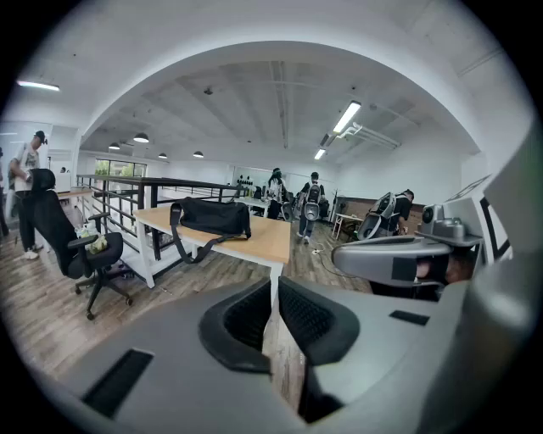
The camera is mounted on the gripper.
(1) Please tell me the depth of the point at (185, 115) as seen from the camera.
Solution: 11.1 ft
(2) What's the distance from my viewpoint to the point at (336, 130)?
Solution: 8.4 ft
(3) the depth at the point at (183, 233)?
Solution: 2.0 ft
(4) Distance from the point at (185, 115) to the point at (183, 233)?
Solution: 17.4 ft
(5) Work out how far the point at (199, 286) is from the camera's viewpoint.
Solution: 3.7 ft
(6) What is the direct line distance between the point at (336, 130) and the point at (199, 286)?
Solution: 12.8 ft
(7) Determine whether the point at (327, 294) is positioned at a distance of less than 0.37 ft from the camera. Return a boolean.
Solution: true
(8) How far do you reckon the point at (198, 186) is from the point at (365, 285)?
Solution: 9.6 ft
